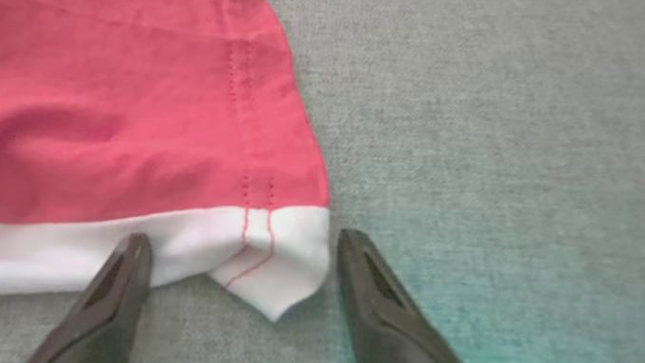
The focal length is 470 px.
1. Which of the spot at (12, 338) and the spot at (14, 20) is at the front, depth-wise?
spot at (12, 338)
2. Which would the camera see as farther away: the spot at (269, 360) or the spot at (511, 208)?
spot at (511, 208)
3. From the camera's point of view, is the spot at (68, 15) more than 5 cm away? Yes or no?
yes
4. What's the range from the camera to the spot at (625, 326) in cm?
10.5
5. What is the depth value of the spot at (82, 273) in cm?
9.2
